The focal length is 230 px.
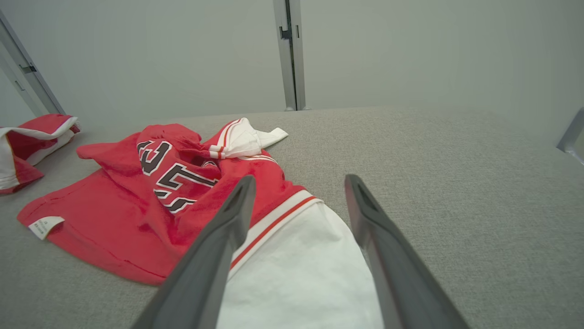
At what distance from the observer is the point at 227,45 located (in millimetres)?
739

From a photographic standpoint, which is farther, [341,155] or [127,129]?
[127,129]

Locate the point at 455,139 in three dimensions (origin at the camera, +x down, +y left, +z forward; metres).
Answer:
(-0.038, -0.250, 0.338)

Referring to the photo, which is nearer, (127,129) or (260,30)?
(127,129)

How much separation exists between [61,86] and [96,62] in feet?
0.73

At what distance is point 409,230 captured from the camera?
218mm

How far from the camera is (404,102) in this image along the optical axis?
79.0cm

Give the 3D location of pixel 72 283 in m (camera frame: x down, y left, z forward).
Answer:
(0.116, 0.212, 0.207)

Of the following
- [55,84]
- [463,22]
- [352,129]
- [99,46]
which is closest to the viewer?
[352,129]

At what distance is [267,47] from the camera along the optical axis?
735mm

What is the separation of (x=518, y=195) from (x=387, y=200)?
0.15 metres

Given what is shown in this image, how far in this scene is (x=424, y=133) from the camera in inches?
13.96

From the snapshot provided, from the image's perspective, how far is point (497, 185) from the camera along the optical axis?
253 mm

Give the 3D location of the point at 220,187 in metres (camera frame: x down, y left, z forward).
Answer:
(0.022, 0.069, 0.218)

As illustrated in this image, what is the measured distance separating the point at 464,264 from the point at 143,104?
3.472ft

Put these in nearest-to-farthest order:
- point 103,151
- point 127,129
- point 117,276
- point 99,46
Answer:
point 117,276 < point 103,151 < point 127,129 < point 99,46

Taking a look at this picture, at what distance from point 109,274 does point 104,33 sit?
0.90 m

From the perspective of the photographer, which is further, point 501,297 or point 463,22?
point 463,22

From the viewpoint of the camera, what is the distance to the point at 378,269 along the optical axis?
2.77 inches

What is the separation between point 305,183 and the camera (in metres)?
0.28

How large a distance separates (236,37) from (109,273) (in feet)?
2.39

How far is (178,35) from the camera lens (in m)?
0.73

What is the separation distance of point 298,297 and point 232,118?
0.39 meters
